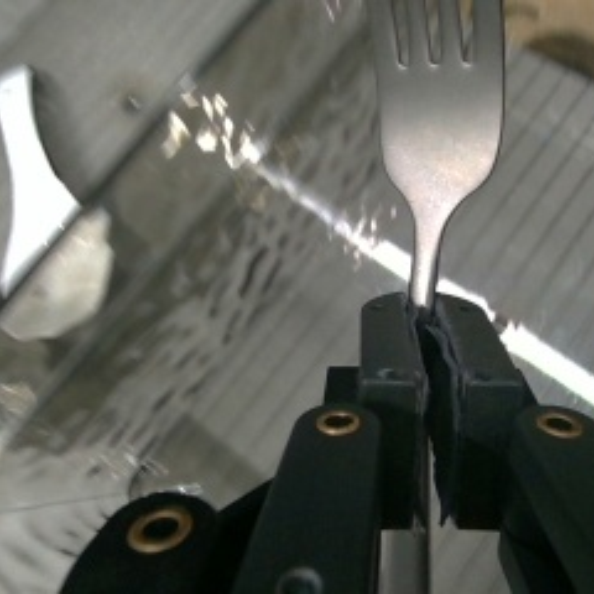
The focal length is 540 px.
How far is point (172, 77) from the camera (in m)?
0.233
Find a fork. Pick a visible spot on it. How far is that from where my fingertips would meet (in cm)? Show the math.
Where the fingertips would meet: pixel (405, 328), depth ≈ 11.2 cm
Fork: pixel (439, 80), depth ≈ 9.4 cm
Forward = object depth - fingertip depth = 9.4 - 11.2 = -1.8 cm
Right of the fingertips ≈ 0.4 cm
Down from the fingertips ≈ -4.4 cm
Total distance = √(forward² + right² + down²) = √((-1.8)² + 0.4² + (-4.4)²) = 4.8 cm
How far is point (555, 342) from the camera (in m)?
0.192
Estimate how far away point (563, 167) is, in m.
0.209
